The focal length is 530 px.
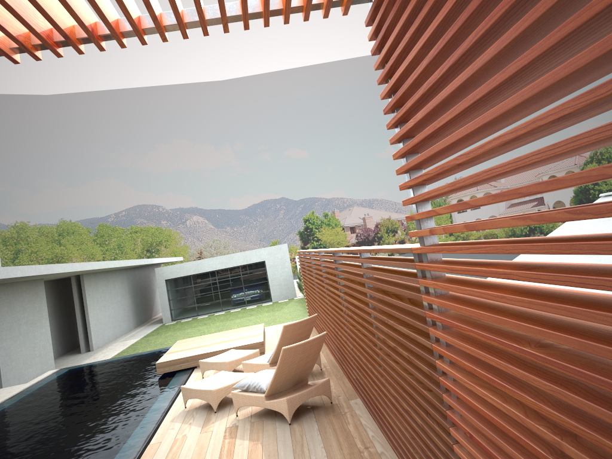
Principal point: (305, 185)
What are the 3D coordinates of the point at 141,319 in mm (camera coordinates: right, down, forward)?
(-8810, 7211, 28362)

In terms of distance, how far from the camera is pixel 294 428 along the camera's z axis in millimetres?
5535

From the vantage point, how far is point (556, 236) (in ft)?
5.39

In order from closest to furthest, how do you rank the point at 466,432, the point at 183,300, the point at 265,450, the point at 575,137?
the point at 575,137, the point at 466,432, the point at 265,450, the point at 183,300

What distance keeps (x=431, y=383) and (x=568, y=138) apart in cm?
207

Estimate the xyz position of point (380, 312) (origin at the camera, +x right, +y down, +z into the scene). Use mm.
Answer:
(587, 1007, 4164)

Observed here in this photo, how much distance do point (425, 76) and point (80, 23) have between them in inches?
63.9

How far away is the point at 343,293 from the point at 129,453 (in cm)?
291

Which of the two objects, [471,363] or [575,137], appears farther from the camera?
[471,363]

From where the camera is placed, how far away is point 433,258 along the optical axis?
8.92 ft

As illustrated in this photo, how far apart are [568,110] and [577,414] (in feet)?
3.00

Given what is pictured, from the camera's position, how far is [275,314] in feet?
69.3

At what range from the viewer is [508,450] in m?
2.01

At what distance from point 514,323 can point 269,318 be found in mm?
19000

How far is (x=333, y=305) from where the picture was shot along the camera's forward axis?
7.26 metres

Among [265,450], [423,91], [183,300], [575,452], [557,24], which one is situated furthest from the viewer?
[183,300]

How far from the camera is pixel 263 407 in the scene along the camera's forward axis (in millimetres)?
5943

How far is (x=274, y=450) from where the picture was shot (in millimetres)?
5017

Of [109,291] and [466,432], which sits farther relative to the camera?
[109,291]

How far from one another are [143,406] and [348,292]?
4.14 metres

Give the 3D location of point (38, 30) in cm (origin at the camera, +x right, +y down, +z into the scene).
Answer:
(-128, -74, 252)

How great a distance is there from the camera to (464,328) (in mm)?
2251

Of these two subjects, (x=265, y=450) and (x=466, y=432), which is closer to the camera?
(x=466, y=432)
